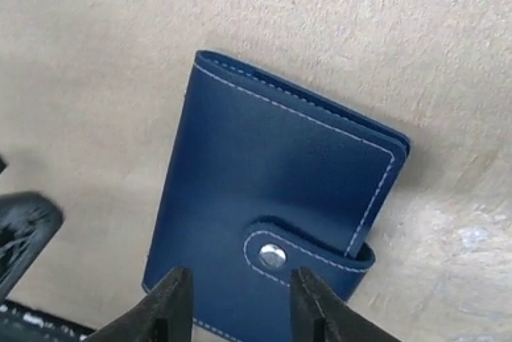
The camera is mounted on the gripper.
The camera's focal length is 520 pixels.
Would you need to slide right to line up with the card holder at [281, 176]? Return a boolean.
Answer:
True
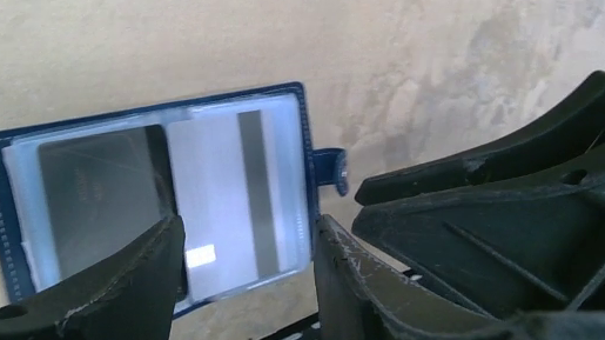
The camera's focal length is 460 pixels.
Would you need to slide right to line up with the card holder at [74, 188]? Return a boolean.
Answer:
False
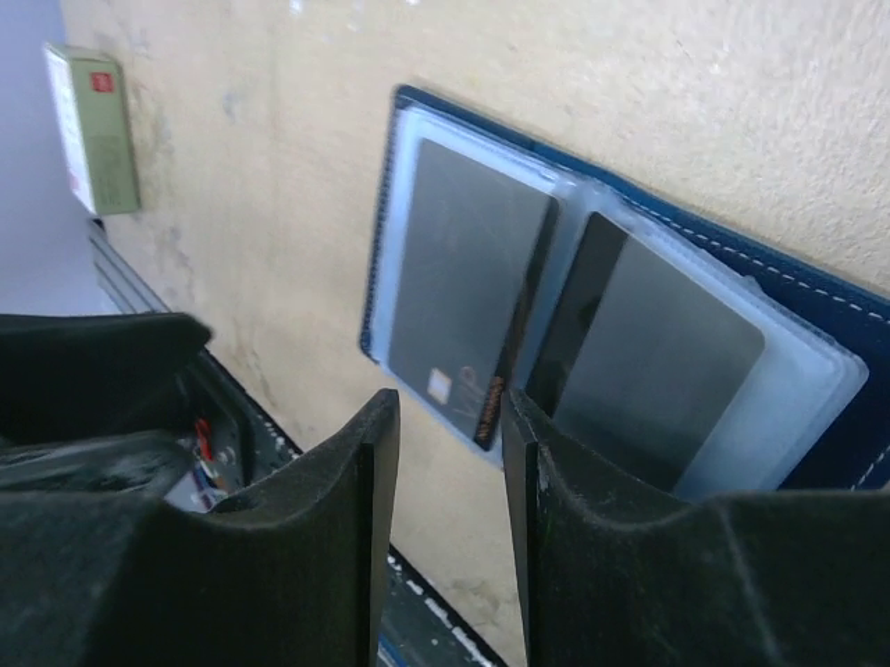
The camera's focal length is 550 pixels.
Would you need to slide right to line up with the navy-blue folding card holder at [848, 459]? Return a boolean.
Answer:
True
